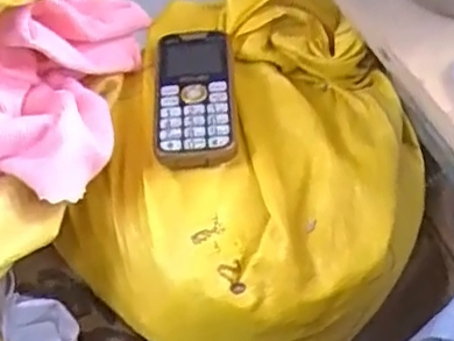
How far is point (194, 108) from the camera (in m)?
0.520
